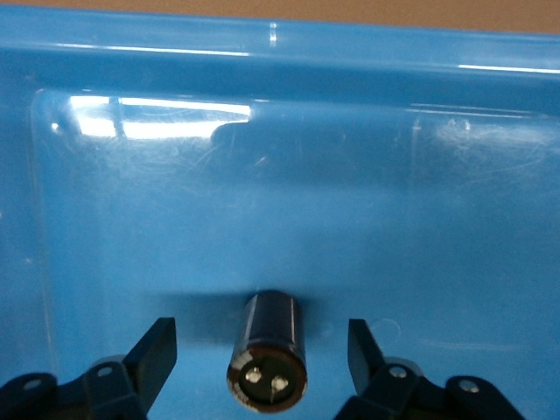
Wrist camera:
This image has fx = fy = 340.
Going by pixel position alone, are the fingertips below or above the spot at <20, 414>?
Above.
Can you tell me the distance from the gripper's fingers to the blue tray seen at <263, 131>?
9.9 centimetres.
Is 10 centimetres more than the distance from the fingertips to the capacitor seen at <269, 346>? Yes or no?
Yes.
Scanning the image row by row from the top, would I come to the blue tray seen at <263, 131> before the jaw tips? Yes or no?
Yes.
